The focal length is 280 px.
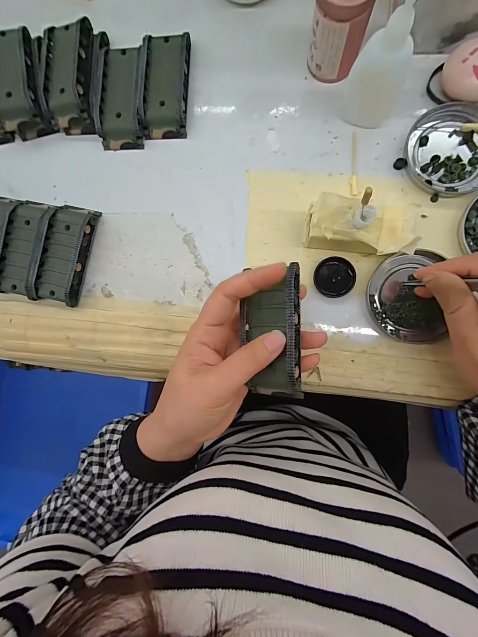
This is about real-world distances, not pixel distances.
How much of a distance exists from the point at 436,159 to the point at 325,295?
153 mm

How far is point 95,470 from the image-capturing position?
238 mm

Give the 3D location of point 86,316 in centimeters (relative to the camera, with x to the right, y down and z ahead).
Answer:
(-15.1, -0.2, 27.5)

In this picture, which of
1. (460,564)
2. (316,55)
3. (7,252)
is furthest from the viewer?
(7,252)

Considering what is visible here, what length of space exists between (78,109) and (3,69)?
84mm

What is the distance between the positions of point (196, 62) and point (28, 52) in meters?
0.16

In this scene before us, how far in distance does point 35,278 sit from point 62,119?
0.16 meters

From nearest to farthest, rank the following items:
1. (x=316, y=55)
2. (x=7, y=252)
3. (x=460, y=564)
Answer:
(x=460, y=564) → (x=316, y=55) → (x=7, y=252)

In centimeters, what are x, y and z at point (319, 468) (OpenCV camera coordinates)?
(6.5, 12.0, 22.2)

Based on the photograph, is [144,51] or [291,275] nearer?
[291,275]

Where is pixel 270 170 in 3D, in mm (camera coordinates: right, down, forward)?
(30, -141, 265)

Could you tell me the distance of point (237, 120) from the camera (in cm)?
27.3

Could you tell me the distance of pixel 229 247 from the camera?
0.882 ft

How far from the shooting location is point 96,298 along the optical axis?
28.0cm

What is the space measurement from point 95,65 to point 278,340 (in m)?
0.32

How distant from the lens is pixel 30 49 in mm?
277

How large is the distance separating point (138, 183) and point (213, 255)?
0.11 metres

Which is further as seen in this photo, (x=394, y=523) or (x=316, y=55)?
(x=316, y=55)

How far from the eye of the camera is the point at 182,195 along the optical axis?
27.4cm

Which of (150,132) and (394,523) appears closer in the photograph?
(394,523)

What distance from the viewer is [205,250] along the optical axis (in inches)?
10.65

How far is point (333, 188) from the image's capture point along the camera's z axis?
10.16 inches

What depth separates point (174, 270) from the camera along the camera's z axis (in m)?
0.27
